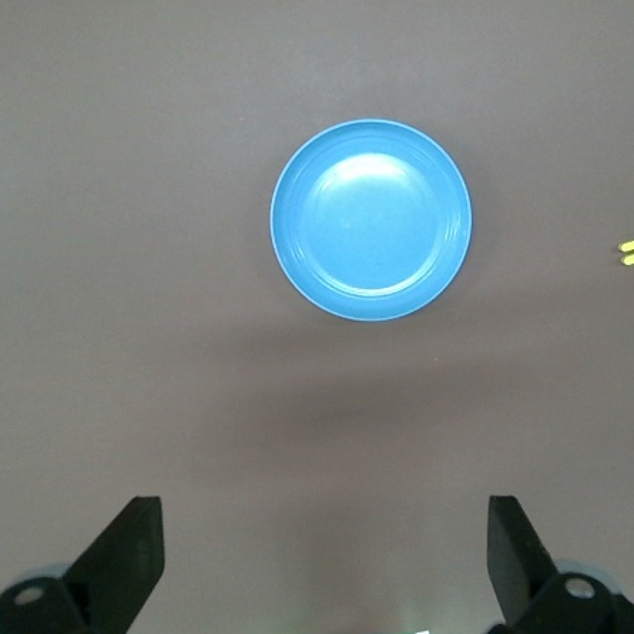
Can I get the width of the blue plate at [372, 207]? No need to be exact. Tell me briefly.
0.20 metres wide.
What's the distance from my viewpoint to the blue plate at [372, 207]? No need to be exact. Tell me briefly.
Roughly 0.56 metres from the viewpoint.
